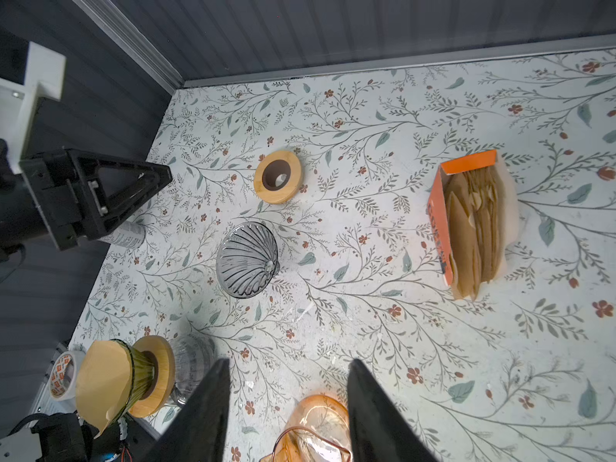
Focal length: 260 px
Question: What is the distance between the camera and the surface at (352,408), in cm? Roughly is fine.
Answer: It's about 9 centimeters away.

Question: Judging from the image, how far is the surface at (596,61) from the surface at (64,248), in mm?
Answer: ~638 millimeters

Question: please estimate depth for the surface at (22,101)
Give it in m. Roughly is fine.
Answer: The surface at (22,101) sits about 0.17 meters away.

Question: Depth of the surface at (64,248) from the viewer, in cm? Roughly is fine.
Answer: It's about 18 centimeters away.

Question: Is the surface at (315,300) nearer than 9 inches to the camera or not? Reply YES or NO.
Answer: NO.

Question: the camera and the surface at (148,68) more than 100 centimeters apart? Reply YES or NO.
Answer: NO.

